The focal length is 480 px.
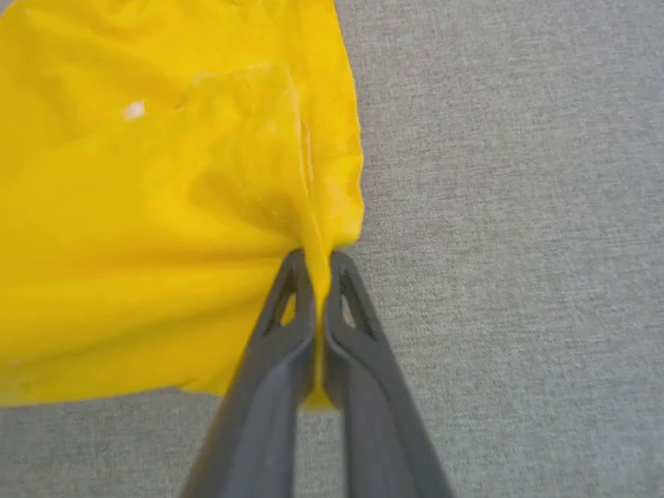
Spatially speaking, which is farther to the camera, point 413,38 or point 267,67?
point 413,38

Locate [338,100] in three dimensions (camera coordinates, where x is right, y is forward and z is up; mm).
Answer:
(3, 180, 56)

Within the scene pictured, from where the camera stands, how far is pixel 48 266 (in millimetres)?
150

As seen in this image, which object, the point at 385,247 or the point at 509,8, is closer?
the point at 385,247

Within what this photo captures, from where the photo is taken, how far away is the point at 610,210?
6.94 inches

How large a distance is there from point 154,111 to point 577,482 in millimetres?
192

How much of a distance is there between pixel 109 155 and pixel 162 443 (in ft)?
0.332

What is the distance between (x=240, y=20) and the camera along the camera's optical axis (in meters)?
0.200

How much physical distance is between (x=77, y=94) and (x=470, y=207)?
16.3 cm

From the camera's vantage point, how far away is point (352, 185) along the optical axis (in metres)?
0.162

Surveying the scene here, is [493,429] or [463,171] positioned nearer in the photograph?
[493,429]

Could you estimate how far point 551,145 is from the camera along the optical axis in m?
0.183

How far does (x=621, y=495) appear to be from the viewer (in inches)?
6.03

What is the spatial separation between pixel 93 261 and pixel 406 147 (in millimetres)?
118

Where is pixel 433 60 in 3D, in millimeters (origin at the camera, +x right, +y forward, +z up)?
(42, 196, 77)

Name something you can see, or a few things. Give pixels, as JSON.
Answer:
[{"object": "garment", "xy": [18, 191]}]

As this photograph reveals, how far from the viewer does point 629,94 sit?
190 mm

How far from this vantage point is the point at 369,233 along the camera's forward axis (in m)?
0.175
